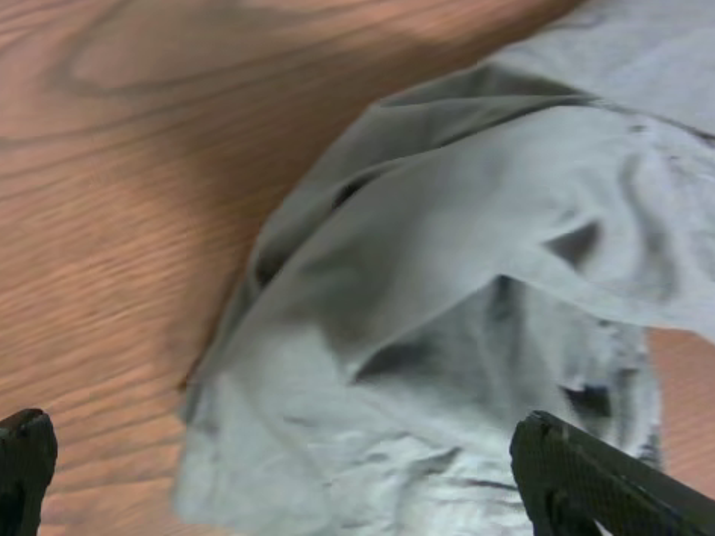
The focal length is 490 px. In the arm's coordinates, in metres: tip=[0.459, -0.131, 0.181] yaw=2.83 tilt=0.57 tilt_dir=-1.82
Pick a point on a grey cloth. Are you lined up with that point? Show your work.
Grey cloth: at (571, 209)
Where the gripper would land: (292, 380)
Gap right in the picture ≈ 0.099 m
Gap up in the picture ≈ 0.062 m
Picture right, in the arm's axes = (cos(yaw), sin(yaw)) = (cos(2.83), sin(2.83)) = (-0.952, 0.307)
Picture up, in the arm's axes = (-sin(yaw), cos(yaw)) = (-0.307, -0.952)
Move = gap right · picture right + gap up · picture up = 0.099 · (-0.952, 0.307) + 0.062 · (-0.307, -0.952) = (-0.113, -0.029) m
Goal = tip + move = (0.459, -0.131) + (-0.113, -0.029) = (0.346, -0.160) m
Distance to move = √((-0.113)² + (-0.029)²) = 0.117 m
Lined up (within 0.02 m)? 0.117 ≥ 0.02, so no
